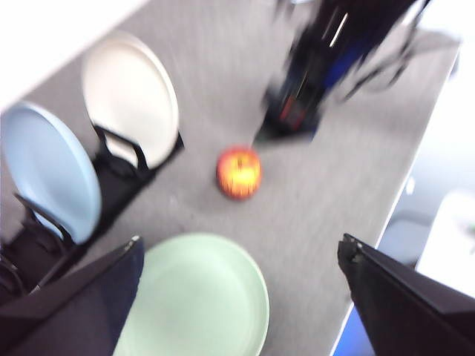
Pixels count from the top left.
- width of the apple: 6.8 cm
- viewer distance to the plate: 44.6 cm
